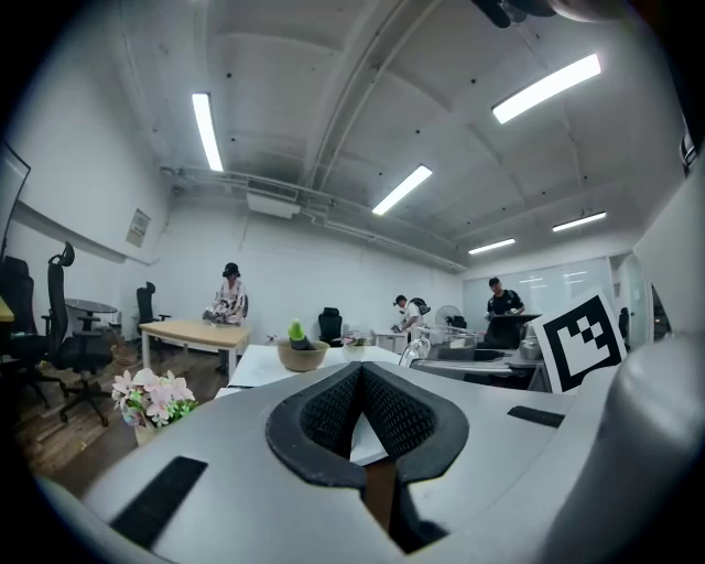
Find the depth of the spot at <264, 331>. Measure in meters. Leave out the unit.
3.0
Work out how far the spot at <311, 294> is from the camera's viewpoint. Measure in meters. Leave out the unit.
3.5
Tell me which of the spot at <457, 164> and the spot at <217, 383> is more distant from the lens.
spot at <457, 164>
